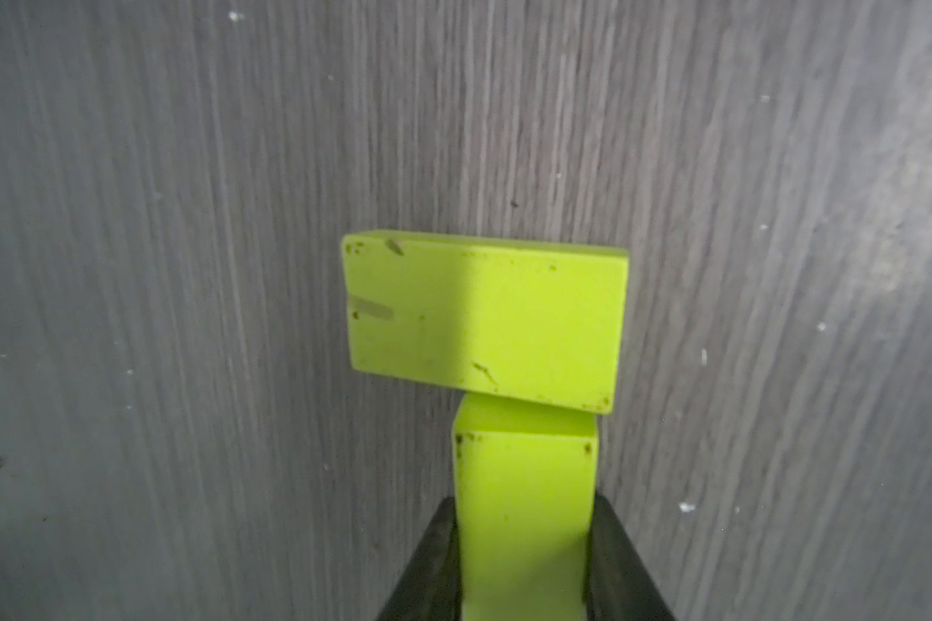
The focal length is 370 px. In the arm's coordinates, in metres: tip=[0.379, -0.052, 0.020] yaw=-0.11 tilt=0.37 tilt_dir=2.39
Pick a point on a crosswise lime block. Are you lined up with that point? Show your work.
Crosswise lime block: pixel (487, 318)
Going straight down, the gripper lands at: (518, 519)
Error right in the image ~ -0.004 m
Error up in the image ~ 0.053 m
Image right, in the arm's axes = (cos(yaw), sin(yaw)) = (cos(-0.11), sin(-0.11)) = (0.994, -0.110)
Image up, in the arm's axes = (-sin(yaw), cos(yaw)) = (0.110, 0.994)
Move = error right * image right + error up * image up = -0.004 * (0.994, -0.110) + 0.053 * (0.110, 0.994) = (0.002, 0.053) m
Goal = tip + move = (0.379, -0.052) + (0.002, 0.053) = (0.381, 0.001) m
Length of the move = sqrt(0.002**2 + 0.053**2) = 0.053 m
Lined up (within 0.02 m)? 0.053 >= 0.02, so no
